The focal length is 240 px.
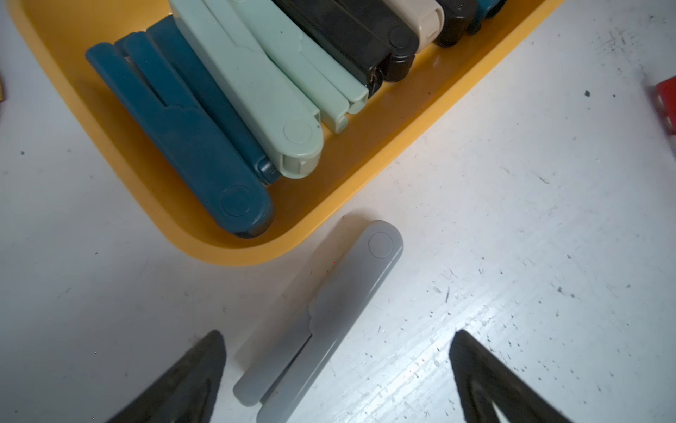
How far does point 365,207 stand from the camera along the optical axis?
0.190 m

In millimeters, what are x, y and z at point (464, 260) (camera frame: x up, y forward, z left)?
(-39, 183, -99)

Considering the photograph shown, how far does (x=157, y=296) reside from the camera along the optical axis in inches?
6.99

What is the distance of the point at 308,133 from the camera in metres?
0.139

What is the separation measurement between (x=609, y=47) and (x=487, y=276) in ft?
0.768

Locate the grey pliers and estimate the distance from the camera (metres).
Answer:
(329,311), 0.150 metres

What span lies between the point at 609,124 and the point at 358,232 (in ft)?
0.772

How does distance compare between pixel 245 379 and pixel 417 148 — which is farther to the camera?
pixel 417 148

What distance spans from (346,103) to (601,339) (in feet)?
0.810

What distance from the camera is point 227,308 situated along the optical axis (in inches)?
6.94

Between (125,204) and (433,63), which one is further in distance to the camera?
(433,63)

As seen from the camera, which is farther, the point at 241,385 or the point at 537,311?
the point at 537,311

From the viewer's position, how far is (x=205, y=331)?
6.83 inches

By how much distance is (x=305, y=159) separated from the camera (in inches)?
5.41

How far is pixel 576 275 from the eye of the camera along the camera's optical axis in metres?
0.182

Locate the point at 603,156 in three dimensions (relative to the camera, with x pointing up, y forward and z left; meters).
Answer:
(0.039, 0.199, -0.225)

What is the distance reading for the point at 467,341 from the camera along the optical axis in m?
0.085

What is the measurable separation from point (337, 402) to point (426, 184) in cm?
16.5
